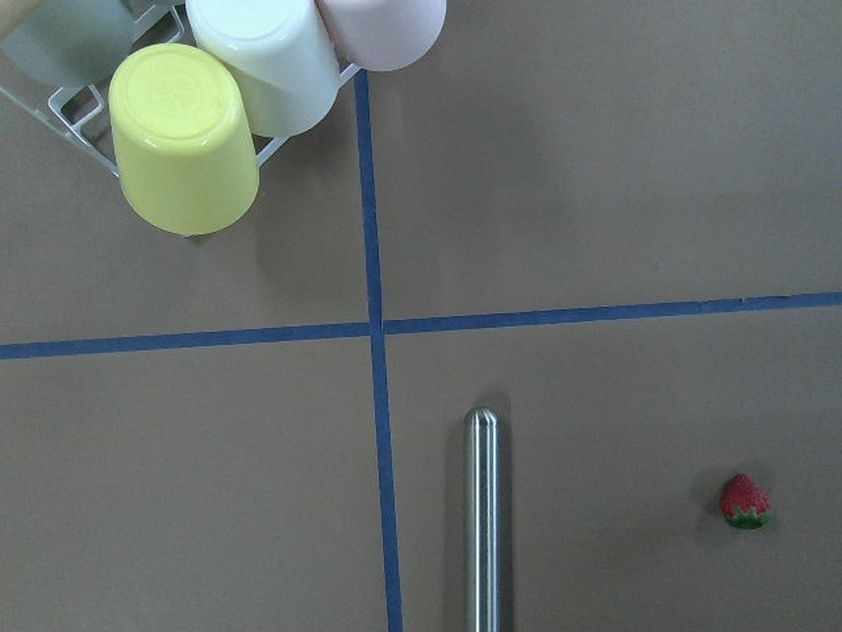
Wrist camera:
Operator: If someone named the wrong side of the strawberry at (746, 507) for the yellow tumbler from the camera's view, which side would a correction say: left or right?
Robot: left
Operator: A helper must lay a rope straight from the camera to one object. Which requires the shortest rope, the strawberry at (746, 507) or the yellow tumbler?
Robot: the yellow tumbler
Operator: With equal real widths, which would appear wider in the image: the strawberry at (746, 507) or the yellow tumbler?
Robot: the yellow tumbler
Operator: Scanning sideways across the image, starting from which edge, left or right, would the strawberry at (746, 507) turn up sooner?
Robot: right
